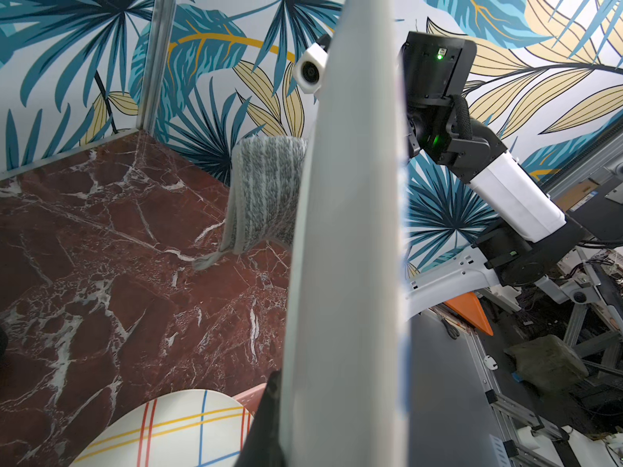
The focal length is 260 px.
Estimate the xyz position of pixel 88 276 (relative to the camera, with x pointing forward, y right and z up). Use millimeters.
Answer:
(413, -374, -68)

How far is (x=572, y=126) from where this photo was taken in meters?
0.626

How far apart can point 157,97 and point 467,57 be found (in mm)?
784

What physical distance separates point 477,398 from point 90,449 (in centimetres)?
88.2

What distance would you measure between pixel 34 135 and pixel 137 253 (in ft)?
1.006

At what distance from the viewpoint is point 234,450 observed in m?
0.328

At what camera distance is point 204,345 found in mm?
450

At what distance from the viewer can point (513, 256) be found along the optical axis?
45.6cm

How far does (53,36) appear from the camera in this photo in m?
0.433

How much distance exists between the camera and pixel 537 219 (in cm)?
40.9

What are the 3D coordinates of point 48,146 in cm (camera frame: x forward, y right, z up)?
(52.0, -56.4, 17.4)

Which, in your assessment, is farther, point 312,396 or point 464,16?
point 464,16

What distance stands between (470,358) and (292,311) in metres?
1.010

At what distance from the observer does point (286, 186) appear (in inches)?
8.91

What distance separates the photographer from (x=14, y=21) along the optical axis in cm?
37.3

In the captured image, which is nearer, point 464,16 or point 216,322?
point 216,322

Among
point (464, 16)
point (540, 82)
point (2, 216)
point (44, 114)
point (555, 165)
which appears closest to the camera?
point (2, 216)

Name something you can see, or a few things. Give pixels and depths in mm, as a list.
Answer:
- grey cloth (264, 193): 223 mm
